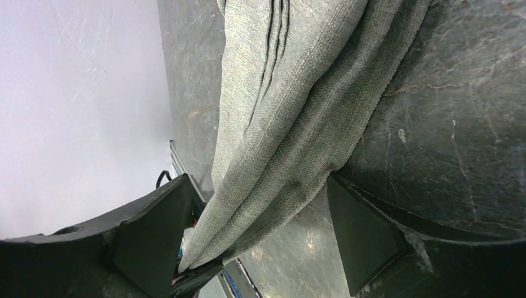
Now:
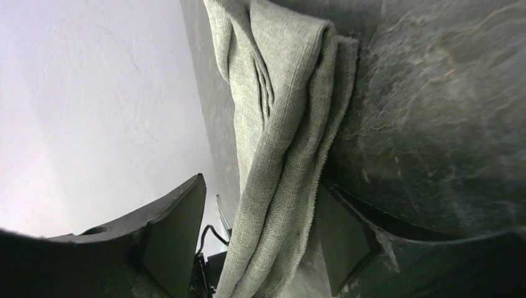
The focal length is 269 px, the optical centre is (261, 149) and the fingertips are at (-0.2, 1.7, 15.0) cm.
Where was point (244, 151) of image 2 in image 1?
[231, 95]
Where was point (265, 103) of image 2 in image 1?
[276, 36]
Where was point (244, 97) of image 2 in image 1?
[243, 30]
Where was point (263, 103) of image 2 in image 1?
[273, 36]
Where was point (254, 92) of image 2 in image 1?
[258, 25]
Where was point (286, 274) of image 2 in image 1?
[275, 219]
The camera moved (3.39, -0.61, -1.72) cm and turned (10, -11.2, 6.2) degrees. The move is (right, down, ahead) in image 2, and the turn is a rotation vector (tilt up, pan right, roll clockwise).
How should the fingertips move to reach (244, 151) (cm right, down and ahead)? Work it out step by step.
In image 1: (231, 95)
Lens distortion: small
Without the rotation = (231, 95) rotated by (-10, 11.2, -6.2) degrees = (281, 143)
Parallax in x = 281 - 244 = 37 px
Pixels from centre = 281 - 261 = 20 px
Depth = (focal length · move right - pixels from centre · move ahead) / parallax = (269 · 3.39 - 20 · (-1.72)) / 37 = (911.91 - (-34.4)) / 37 = 946.31 / 37 = 25.6 cm
Right of the camera = (x - centre x) · depth / focal length = (244 - 261) · 25.6 / 269 = -1.6 cm
Down from the camera = (y - centre y) · depth / focal length = (151 - 149) · 25.6 / 269 = 0.2 cm
From the fingertips = (right, down, depth) - fingertips = (-1.6, 0.2, 25.6) - (-0.2, 1.7, 15.0) = (-1.4, -1.5, 10.6) cm
Would closing now pinch that exact spot? no
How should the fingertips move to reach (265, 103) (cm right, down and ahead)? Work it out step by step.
In image 1: (276, 36)
Lens distortion: small
Without the rotation = (276, 36) rotated by (-10, 11.2, -6.2) degrees = (318, 82)
Parallax in x = 318 - 265 = 53 px
Pixels from centre = 318 - 261 = 57 px
Depth = (focal length · move right - pixels from centre · move ahead) / parallax = (269 · 3.39 - 57 · (-1.72)) / 53 = (911.91 - (-98.04)) / 53 = 1009.95 / 53 = 19.1 cm
Right of the camera = (x - centre x) · depth / focal length = (265 - 261) · 19.1 / 269 = 0.3 cm
Down from the camera = (y - centre y) · depth / focal length = (103 - 149) · 19.1 / 269 = -3.3 cm
From the fingertips = (right, down, depth) - fingertips = (0.3, -3.3, 19.1) - (-0.2, 1.7, 15.0) = (0.5, -5.0, 4.1) cm
Would closing now pinch that exact spot? no
